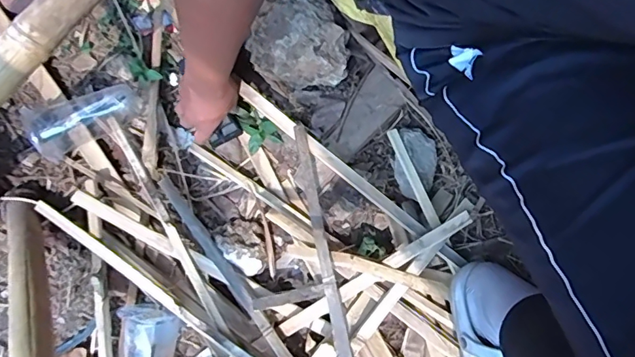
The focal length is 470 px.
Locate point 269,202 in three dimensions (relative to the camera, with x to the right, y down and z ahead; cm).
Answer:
(-7.4, 3.9, 75.7)

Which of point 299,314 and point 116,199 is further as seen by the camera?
point 116,199

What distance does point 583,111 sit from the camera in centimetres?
28.9

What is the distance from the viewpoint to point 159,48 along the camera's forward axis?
82.3 centimetres

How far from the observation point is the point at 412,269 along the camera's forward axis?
2.206ft

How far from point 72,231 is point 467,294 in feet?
1.97

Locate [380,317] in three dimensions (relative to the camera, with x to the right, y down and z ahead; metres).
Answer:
(0.094, 0.203, 0.670)

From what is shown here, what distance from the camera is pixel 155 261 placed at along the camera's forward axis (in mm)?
760

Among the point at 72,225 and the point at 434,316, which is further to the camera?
the point at 72,225

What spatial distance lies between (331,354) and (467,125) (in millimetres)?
427

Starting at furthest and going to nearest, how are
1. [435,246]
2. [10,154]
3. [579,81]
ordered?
[10,154] > [435,246] > [579,81]

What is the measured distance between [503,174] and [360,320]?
0.41m

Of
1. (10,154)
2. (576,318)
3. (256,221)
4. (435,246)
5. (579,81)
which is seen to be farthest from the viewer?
(10,154)

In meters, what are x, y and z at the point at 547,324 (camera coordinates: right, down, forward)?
(0.244, 0.155, 0.470)

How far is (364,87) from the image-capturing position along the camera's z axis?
2.544 feet

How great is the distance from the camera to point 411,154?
727 mm

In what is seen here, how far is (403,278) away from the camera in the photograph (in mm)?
669

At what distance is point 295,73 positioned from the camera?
29.12 inches

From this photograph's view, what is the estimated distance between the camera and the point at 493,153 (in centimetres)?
34.5

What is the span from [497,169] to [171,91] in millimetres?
647

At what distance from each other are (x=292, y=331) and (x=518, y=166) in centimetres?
46.9

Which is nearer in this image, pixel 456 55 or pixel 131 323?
pixel 456 55

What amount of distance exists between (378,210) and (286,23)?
318 mm
